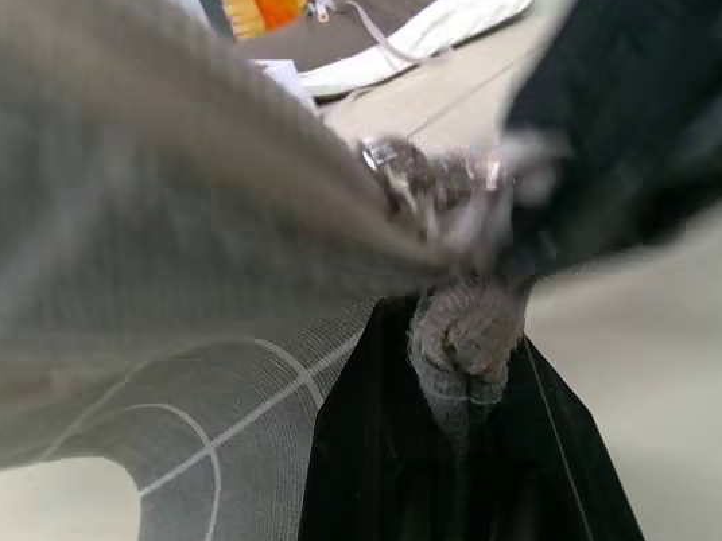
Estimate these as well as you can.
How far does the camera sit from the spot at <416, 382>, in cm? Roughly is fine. 6
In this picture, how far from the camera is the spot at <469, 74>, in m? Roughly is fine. 0.38
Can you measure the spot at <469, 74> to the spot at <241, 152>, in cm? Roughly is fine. 35
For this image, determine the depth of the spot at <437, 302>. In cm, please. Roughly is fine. 6
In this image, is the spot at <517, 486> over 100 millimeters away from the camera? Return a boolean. False
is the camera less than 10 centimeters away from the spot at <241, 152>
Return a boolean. True
